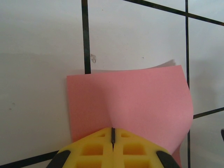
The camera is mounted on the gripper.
Query: Of the two, the white tiled table at (42, 42) and the spot at pixel (178, 96), which is closest to the camera?
Result: The white tiled table at (42, 42), it seems.
Query: how far away is the white tiled table at (42, 42) from the spot at pixel (149, 130)
Use metres.
Result: 0.097 m or so.
Query: What's the camera's distance to the spot at pixel (207, 153)? Use metres.
Result: I'd say 0.152 m.
Query: The spot at pixel (101, 91) is how far from the camera? Use metres.
Result: I'd estimate 0.090 m.
